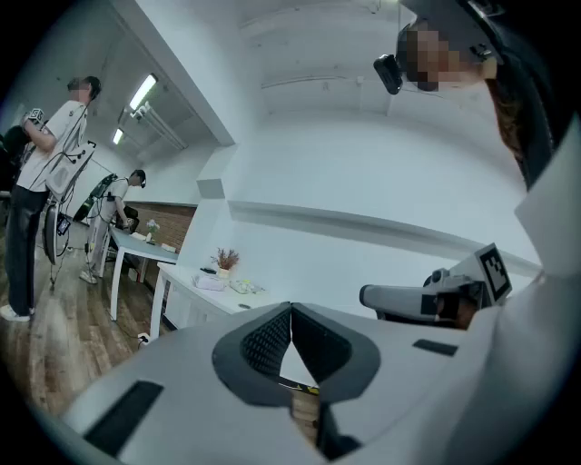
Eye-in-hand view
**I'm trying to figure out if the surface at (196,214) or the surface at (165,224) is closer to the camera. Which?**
the surface at (196,214)

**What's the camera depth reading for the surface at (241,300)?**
around 0.68 m

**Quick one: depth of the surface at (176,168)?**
around 2.02 m

